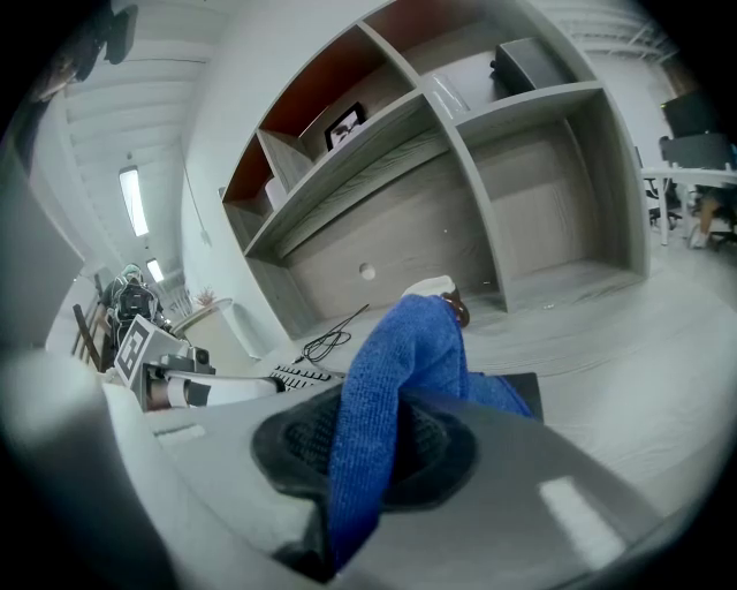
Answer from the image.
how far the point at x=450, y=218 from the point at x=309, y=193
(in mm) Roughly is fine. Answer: 303
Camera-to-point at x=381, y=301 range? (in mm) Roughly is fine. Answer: 497
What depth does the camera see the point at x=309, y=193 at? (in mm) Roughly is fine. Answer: 329
